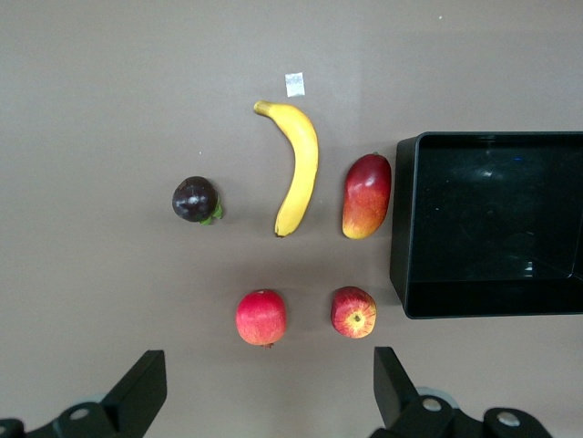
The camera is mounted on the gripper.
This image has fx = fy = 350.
How far does the TCP still need to travel forward to reach the level of the apple near (354, 313)?
331 millimeters

How far does the TCP still need to travel forward to reach the level of the small white tag near (293, 84)?
343 millimeters

Relative to where the hand is now, is the apple near (354, 313) left or right?
right

